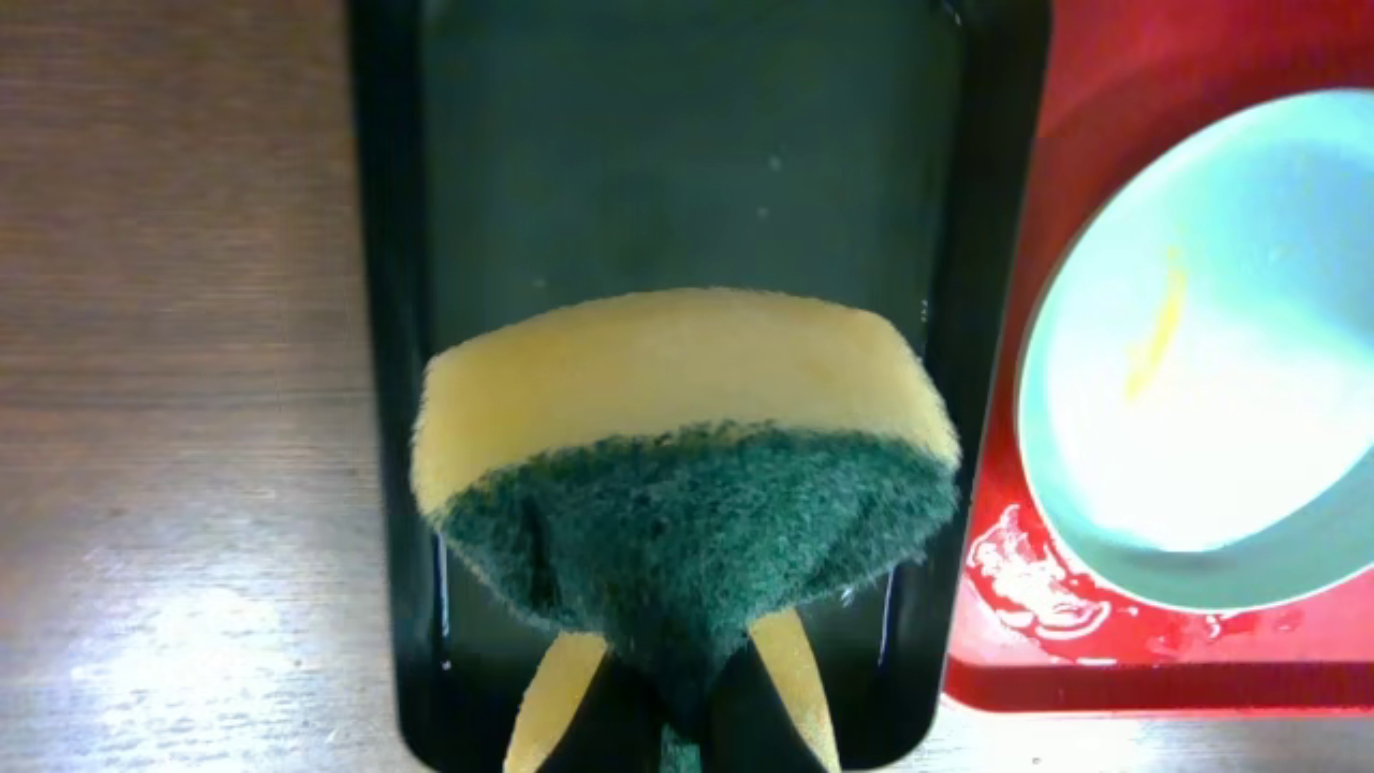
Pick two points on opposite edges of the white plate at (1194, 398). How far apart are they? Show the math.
Real size: about 18.1 cm
Edge pixels: (1195, 136), (1195, 608)
Apparent size = 608 - 136 = 472 px
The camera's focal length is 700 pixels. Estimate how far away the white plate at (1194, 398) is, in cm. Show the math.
Distance from the camera = focal length * real size / apparent size = 700 * 18.1 / 472 = 26.8 cm
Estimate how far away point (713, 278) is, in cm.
24.0
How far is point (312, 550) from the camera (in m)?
0.258
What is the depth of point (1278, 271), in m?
0.253
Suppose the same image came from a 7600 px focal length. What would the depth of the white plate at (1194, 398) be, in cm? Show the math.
Distance from the camera = focal length * real size / apparent size = 7600 * 18.1 / 472 = 291.4 cm
